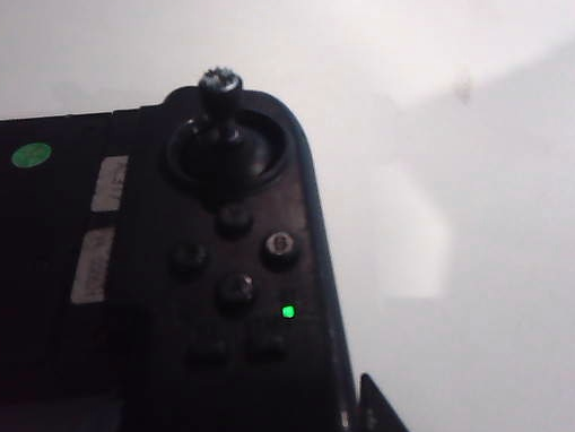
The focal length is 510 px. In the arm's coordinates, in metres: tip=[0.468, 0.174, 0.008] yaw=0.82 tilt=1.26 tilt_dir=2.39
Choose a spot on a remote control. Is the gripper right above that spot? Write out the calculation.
Remote control: at (155, 283)
Going straight down, the gripper lands at: (247, 379)
Offset right in the image ≈ -0.017 m
Offset up in the image ≈ 0.013 m
Image right, in the arm's axes = (cos(yaw), sin(yaw)) = (cos(0.82), sin(0.82)) = (0.682, 0.731)
Image up, in the arm's axes = (-sin(yaw), cos(yaw)) = (-0.731, 0.682)
Move = offset right × image right + offset up × image up = -0.017 × (0.682, 0.731) + 0.013 × (-0.731, 0.682) = (-0.021, -0.004) m
New position = tip + move = (0.468, 0.174) + (-0.021, -0.004) = (0.447, 0.170) m
Length of the move = √((-0.021)² + (-0.004)²) = 0.021 m
Lined up (within 0.02 m)? 0.021 ≥ 0.02, so no
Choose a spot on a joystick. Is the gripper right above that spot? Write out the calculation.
Joystick: at (220, 95)
Going straight down, the gripper lands at: (247, 379)
Offset right in the image ≈ -0.007 m
Offset up in the image ≈ 0.048 m
Image right, in the arm's axes = (cos(yaw), sin(yaw)) = (cos(0.82), sin(0.82)) = (0.682, 0.731)
Image up, in the arm's axes = (-sin(yaw), cos(yaw)) = (-0.731, 0.682)
Move = offset right × image right + offset up × image up = -0.007 × (0.682, 0.731) + 0.048 × (-0.731, 0.682) = (-0.040, 0.028) m
New position = tip + move = (0.468, 0.174) + (-0.040, 0.028) = (0.428, 0.202) m
Length of the move = √((-0.040)² + 0.028²) = 0.049 m
Lined up (within 0.02 m)? 0.049 ≥ 0.02, so no
